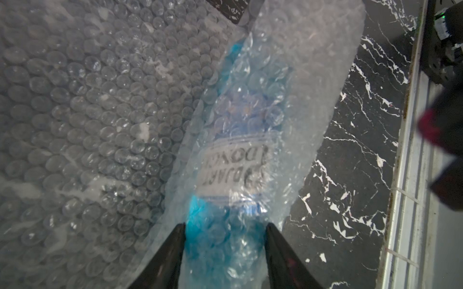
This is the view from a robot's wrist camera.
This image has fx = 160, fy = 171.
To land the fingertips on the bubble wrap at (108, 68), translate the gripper 8.5 centimeters to the left, 7.9 centimeters up and 6.5 centimeters forward.
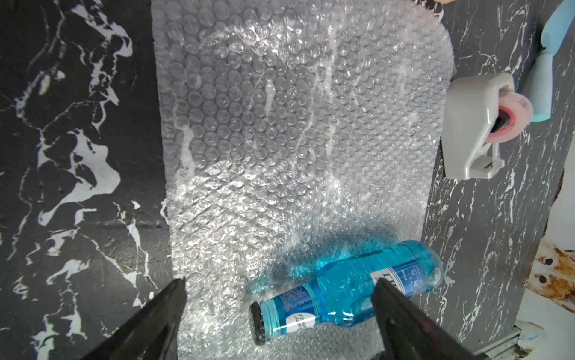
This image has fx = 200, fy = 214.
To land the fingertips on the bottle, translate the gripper 4.7 centimeters to the right, 8.1 centimeters down and 4.9 centimeters forward.
